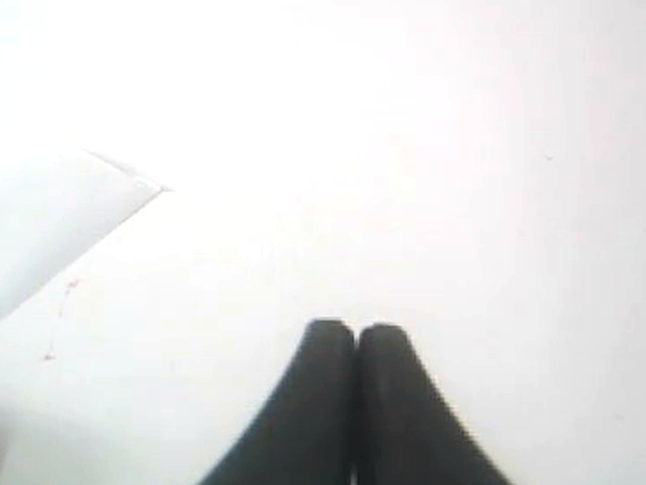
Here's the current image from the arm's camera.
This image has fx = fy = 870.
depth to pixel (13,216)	379 millimeters
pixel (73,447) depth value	300 millimeters
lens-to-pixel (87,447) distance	300 millimeters
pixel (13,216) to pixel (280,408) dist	316 millimeters
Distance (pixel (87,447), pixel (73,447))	5 millimeters
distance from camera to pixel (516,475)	76 millimeters
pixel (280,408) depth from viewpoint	91 millimeters
